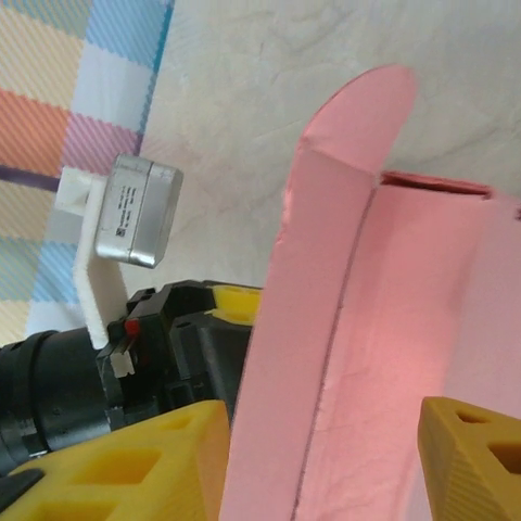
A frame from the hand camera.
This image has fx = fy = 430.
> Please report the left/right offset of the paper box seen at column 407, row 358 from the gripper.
right: 2.7 cm
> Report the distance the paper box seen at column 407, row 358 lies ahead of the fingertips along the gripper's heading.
3.8 cm
